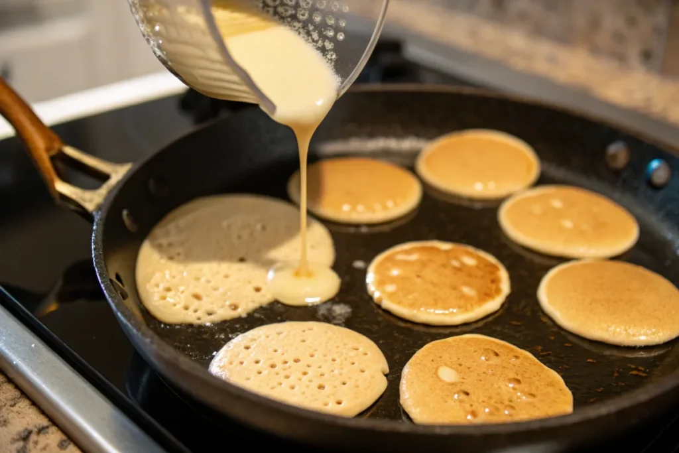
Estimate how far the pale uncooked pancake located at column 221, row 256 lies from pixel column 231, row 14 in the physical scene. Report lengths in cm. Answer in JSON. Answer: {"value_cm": 12.6}
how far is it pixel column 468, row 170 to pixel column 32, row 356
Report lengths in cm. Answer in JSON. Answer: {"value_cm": 27.4}
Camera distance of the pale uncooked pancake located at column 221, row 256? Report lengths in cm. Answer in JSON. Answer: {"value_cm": 54.1}
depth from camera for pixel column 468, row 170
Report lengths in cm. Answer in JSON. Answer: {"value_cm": 61.3}
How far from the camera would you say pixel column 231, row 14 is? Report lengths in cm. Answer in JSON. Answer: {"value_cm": 48.5}
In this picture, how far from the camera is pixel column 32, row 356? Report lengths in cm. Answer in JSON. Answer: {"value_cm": 45.5}
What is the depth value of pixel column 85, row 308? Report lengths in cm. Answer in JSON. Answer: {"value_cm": 50.0}
